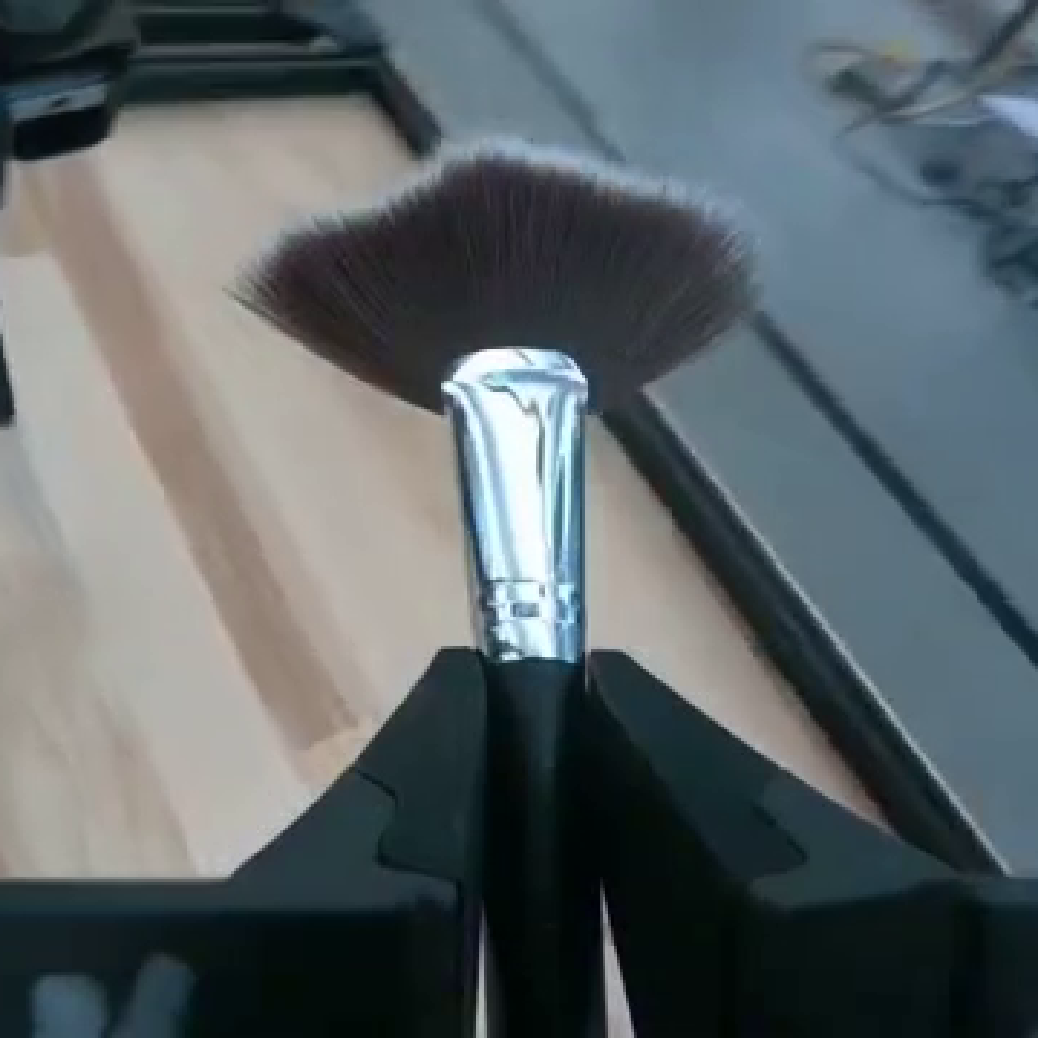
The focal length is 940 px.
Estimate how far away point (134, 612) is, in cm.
35.5
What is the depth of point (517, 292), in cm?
12.1
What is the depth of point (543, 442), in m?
0.113
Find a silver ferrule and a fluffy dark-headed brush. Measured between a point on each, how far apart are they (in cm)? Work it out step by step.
Silver ferrule: at (514, 390), depth ≈ 11.5 cm
Fluffy dark-headed brush: at (540, 249), depth ≈ 12.1 cm
Gap in the image plane ≈ 2.0 cm
Depth gap = 12.1 − 11.5 = 0.6 cm
Total distance = √(gap in the image plane² + depth gap²) = √(2.0² + 0.6²) = 2.1 cm
